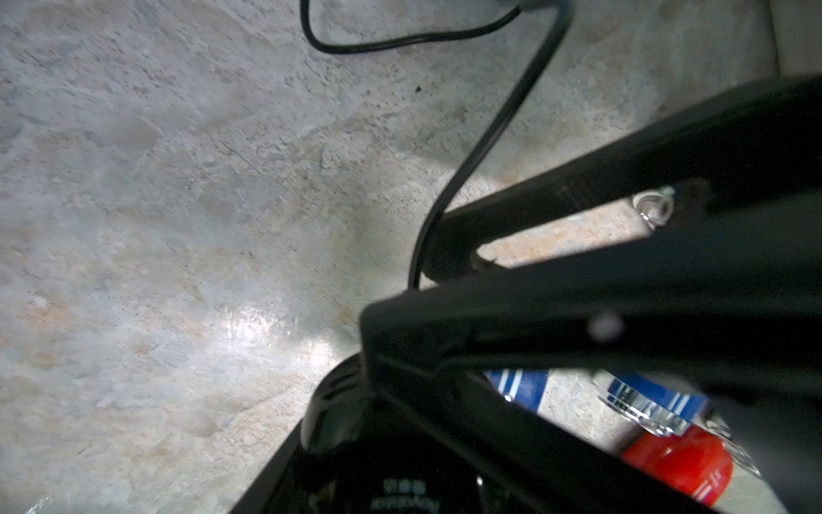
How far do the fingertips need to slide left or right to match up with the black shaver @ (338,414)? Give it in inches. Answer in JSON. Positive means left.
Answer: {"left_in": 0.7}
